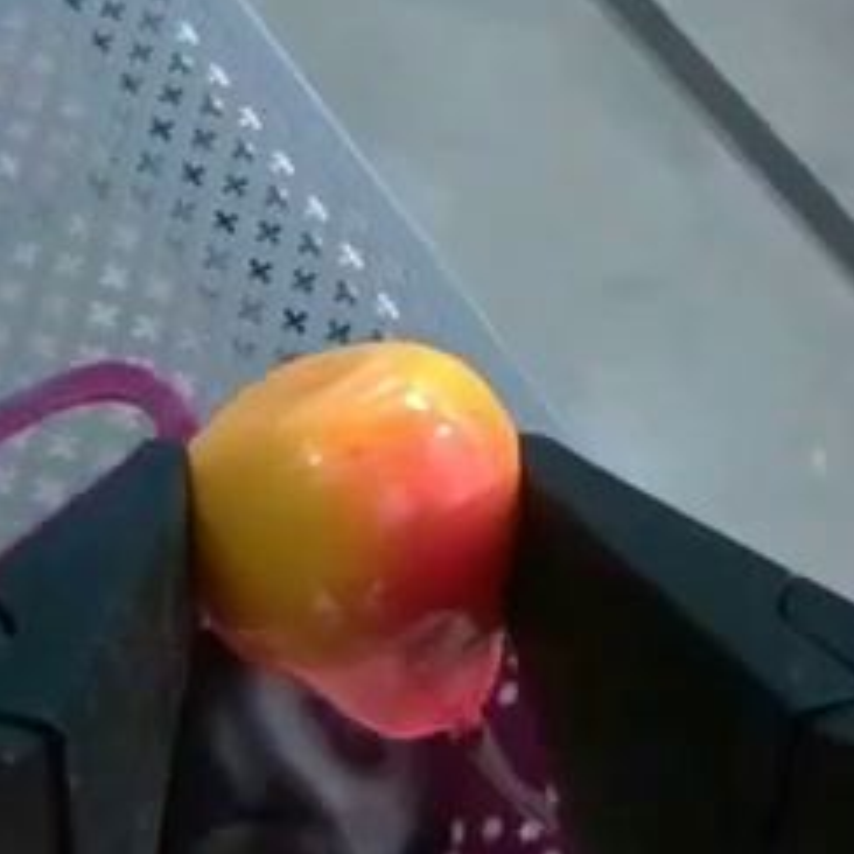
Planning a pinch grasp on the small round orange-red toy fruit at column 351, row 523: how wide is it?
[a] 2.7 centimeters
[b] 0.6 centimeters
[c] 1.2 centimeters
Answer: a
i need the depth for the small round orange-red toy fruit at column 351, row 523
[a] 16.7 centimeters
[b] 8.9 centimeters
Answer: b
